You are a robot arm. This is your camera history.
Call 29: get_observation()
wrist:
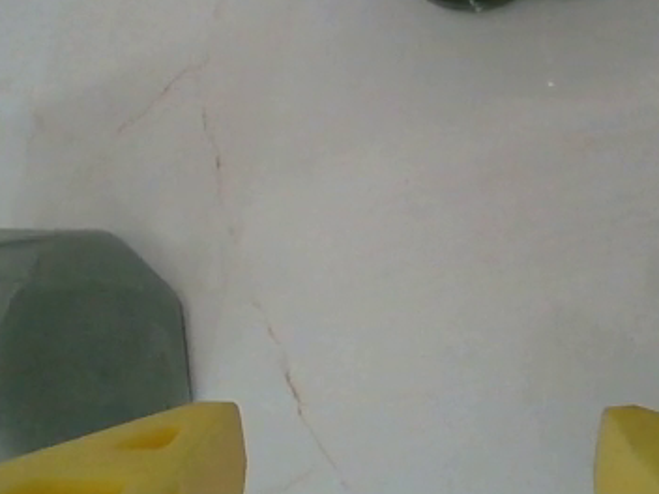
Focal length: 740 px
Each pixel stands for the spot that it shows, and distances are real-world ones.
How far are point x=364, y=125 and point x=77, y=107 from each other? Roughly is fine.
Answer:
The real-world distance between point x=364, y=125 and point x=77, y=107 is approximately 11 centimetres.
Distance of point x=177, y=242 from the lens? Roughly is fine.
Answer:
Point x=177, y=242 sits 25 centimetres from the camera.
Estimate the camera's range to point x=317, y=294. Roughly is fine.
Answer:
Point x=317, y=294 appears at a camera distance of 22 centimetres.
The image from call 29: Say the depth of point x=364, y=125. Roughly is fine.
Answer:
Relative to the camera, point x=364, y=125 sits at a depth of 22 centimetres.
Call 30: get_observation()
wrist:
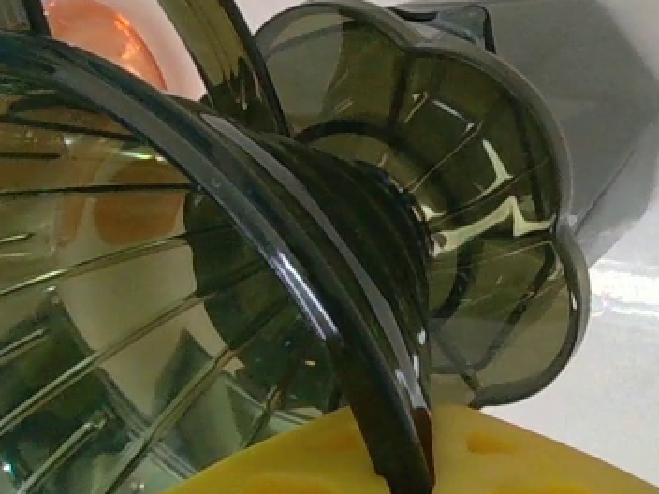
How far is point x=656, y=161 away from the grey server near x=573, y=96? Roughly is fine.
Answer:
distance from point x=656, y=161 to the grey server near x=573, y=96 is roughly 3 centimetres
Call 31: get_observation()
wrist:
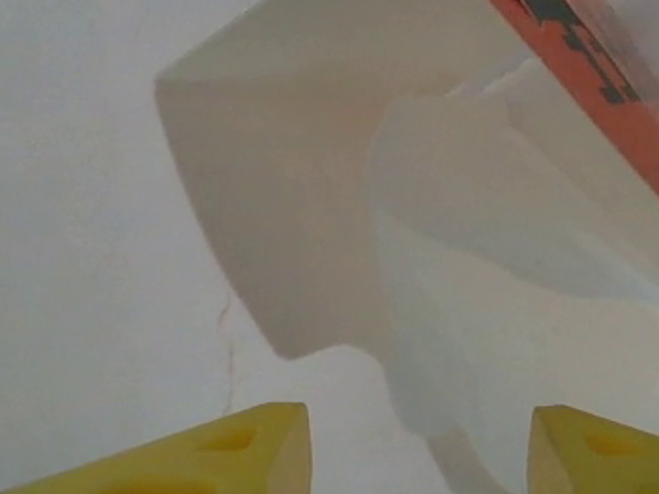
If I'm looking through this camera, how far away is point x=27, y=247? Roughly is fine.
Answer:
The range from the camera to point x=27, y=247 is 30 centimetres.
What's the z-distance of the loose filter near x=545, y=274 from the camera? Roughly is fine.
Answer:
Seen from the camera, the loose filter near x=545, y=274 lies at a depth of 21 centimetres.
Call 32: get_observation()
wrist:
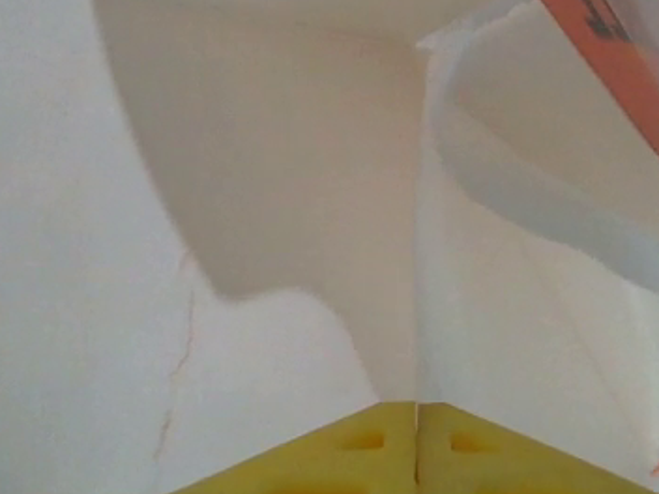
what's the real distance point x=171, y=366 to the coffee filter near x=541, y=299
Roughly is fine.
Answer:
The segment joining point x=171, y=366 and the coffee filter near x=541, y=299 has a length of 13 centimetres.
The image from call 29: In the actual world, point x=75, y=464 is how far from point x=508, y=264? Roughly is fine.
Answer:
The distance separating point x=75, y=464 and point x=508, y=264 is roughly 14 centimetres.
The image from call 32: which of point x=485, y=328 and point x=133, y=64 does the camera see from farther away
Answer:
For point x=485, y=328 versus point x=133, y=64, the deeper object is point x=485, y=328.
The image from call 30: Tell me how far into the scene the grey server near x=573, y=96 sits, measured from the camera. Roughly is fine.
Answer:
The estimated depth of the grey server near x=573, y=96 from the camera is 22 centimetres.
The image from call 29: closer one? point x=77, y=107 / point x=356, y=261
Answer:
In the depth comparison of point x=77, y=107 and point x=356, y=261, the closer one is point x=356, y=261.
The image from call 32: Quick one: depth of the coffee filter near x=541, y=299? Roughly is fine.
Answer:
By my estimate, the coffee filter near x=541, y=299 is 21 centimetres from the camera.
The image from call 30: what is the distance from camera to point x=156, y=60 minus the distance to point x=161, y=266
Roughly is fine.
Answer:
The front-to-back separation from point x=161, y=266 back to point x=156, y=60 is 18 centimetres.
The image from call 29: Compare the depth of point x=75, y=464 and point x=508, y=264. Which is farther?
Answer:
When point x=75, y=464 and point x=508, y=264 are compared by camera distance, the farther is point x=508, y=264.
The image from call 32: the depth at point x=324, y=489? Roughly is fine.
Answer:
The distance from the camera to point x=324, y=489 comes out to 7 centimetres.
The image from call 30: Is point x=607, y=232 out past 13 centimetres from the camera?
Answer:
Yep
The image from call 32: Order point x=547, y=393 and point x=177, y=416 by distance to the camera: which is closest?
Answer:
Of point x=547, y=393 and point x=177, y=416, the lower depth value goes to point x=547, y=393.
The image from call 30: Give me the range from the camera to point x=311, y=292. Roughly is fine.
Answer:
The distance between the lens and point x=311, y=292 is 7 centimetres.
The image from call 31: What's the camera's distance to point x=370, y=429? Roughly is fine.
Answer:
Relative to the camera, point x=370, y=429 sits at a depth of 24 centimetres.
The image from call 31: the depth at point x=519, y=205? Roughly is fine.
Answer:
The camera is separated from point x=519, y=205 by 21 centimetres.
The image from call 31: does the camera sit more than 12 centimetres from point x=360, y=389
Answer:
Yep
